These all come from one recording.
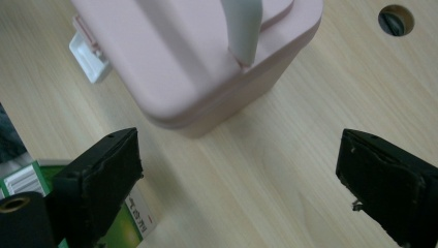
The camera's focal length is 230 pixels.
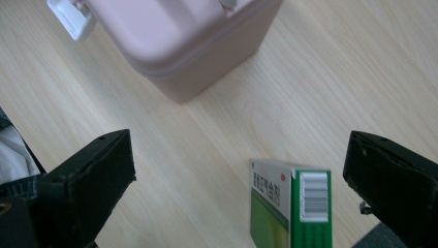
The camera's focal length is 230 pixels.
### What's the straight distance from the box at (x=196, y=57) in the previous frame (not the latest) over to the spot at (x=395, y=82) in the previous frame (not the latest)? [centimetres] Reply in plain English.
The straight-line distance between the box at (x=196, y=57) in the previous frame (not the latest) and the spot at (x=395, y=82) in the previous frame (not the latest) is 29.5 centimeters.

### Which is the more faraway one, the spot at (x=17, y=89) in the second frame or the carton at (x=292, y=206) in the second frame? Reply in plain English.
Of the spot at (x=17, y=89) in the second frame and the carton at (x=292, y=206) in the second frame, the more remote from the camera is the spot at (x=17, y=89) in the second frame.

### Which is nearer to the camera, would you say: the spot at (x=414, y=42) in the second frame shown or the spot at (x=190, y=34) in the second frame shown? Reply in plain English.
Between the spot at (x=414, y=42) in the second frame shown and the spot at (x=190, y=34) in the second frame shown, the lens is nearest to the spot at (x=190, y=34) in the second frame shown.

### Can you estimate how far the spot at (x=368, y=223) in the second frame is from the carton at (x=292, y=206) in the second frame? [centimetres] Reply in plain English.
A straight line from the carton at (x=292, y=206) in the second frame to the spot at (x=368, y=223) in the second frame would be 21.3 centimeters long.

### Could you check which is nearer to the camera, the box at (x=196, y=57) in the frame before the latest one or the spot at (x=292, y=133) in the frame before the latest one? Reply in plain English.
Of the spot at (x=292, y=133) in the frame before the latest one and the box at (x=196, y=57) in the frame before the latest one, the one nearer the lens is the box at (x=196, y=57) in the frame before the latest one.

